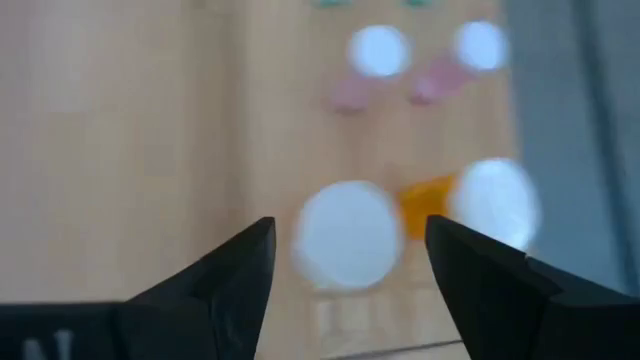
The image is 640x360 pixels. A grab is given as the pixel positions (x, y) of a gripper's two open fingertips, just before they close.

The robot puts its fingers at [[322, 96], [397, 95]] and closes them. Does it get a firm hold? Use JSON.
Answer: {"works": true}

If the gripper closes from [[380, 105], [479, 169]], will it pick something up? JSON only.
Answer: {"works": false, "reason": "finger_hits_object"}

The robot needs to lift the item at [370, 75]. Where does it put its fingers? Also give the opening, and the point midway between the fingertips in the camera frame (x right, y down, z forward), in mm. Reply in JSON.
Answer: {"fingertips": [[325, 53], [393, 105]], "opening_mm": 48, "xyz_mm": [23, -55, 182]}

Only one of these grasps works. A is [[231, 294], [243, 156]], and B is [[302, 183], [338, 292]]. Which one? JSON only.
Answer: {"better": "B", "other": "misses"}

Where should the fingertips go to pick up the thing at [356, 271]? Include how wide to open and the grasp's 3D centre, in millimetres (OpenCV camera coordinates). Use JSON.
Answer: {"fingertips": [[325, 300], [344, 170]], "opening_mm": 65, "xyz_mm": [8, 28, 160]}

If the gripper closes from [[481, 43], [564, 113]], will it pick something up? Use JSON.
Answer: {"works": false, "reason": "misses"}

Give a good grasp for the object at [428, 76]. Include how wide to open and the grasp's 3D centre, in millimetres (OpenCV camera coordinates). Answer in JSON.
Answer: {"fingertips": [[423, 40], [473, 105]], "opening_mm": 50, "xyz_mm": [78, -63, 194]}

